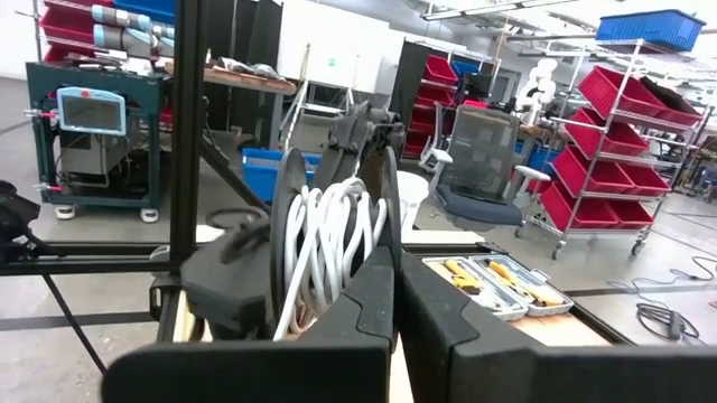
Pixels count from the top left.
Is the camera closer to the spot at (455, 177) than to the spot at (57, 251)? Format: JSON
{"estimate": false}
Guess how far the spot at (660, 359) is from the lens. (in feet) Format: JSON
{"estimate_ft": 0.1}
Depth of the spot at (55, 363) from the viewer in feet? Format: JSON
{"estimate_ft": 4.1}
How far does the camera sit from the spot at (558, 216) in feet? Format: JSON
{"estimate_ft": 10.2}
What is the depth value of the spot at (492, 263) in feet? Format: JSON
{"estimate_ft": 2.7}
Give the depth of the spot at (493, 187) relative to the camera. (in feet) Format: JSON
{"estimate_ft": 8.6}
